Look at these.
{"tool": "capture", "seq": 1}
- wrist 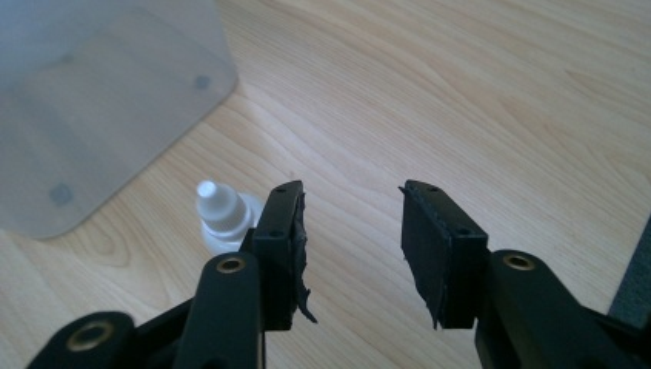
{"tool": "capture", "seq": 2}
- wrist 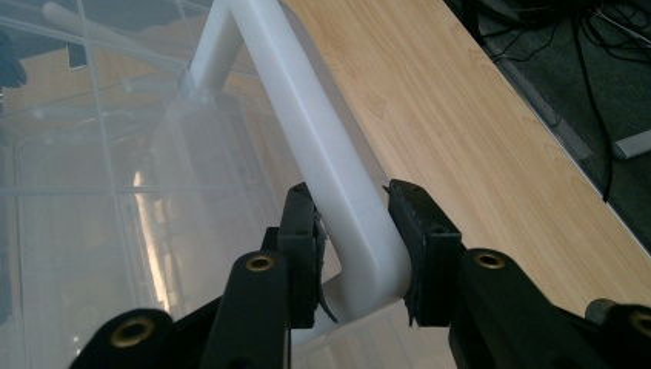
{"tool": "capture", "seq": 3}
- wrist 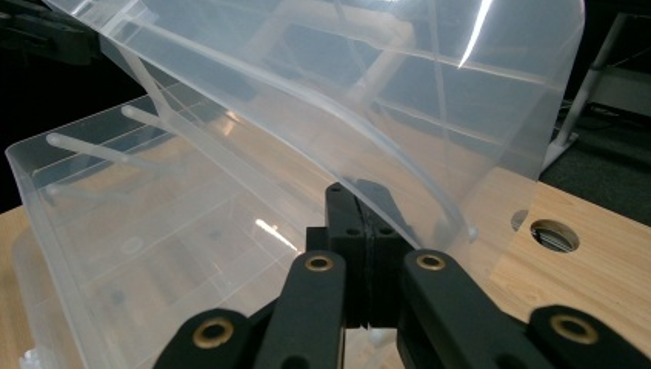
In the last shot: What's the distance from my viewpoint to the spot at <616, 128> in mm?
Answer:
1650
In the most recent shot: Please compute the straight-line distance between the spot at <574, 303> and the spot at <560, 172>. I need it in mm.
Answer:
1377
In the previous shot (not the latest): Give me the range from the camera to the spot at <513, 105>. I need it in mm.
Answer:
423
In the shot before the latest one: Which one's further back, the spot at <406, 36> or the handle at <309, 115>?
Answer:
spot at <406, 36>
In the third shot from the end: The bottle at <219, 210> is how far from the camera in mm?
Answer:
122
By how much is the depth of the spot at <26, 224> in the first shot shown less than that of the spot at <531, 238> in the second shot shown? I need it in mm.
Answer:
169
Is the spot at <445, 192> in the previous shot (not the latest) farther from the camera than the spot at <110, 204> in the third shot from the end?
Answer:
Yes
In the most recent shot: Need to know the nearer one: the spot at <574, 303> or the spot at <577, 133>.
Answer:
spot at <574, 303>
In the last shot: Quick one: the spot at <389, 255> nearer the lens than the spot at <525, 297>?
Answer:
Yes
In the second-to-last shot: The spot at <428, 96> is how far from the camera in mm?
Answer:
424
